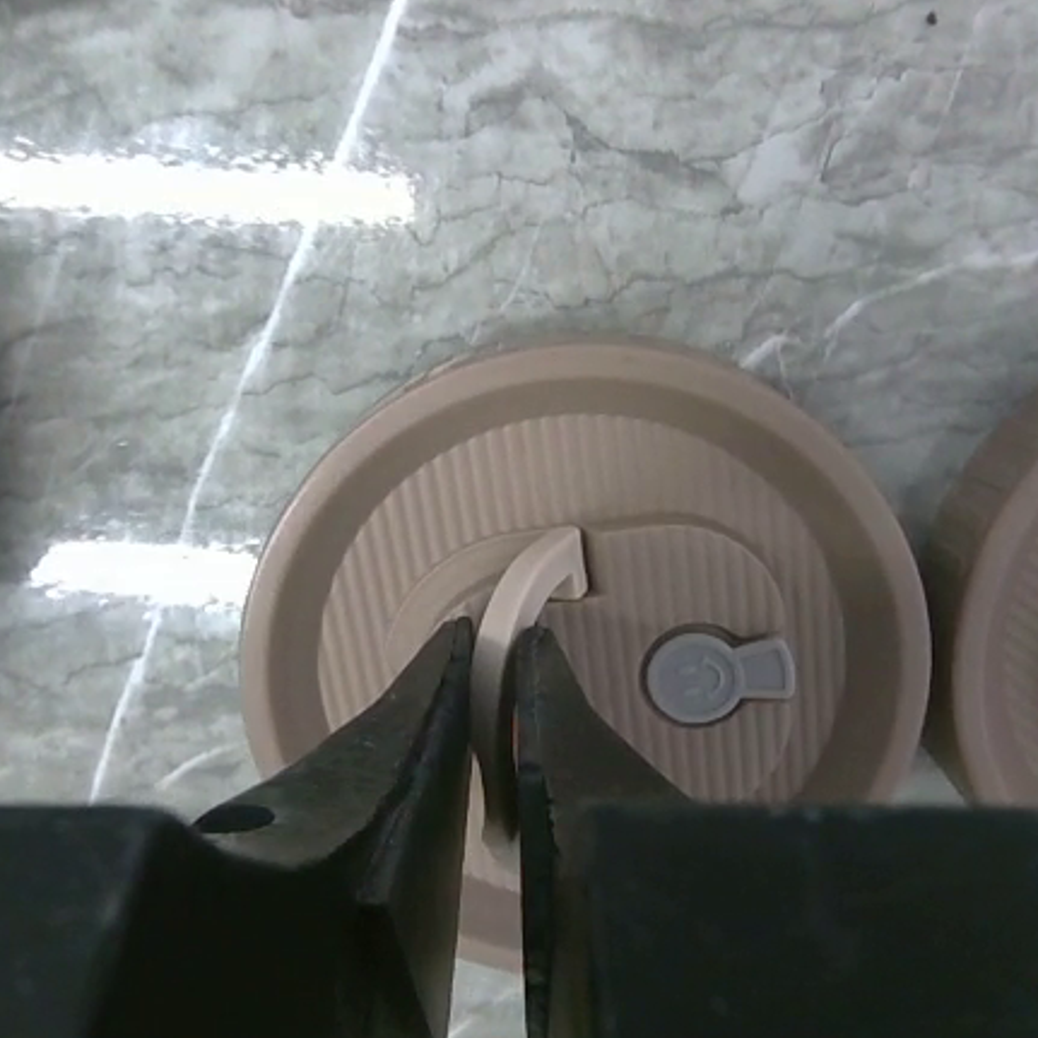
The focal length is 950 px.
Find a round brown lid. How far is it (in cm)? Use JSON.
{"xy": [742, 617], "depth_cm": 16.3}
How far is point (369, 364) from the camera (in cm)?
17.3
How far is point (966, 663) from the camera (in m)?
0.16
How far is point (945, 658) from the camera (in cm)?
16.5
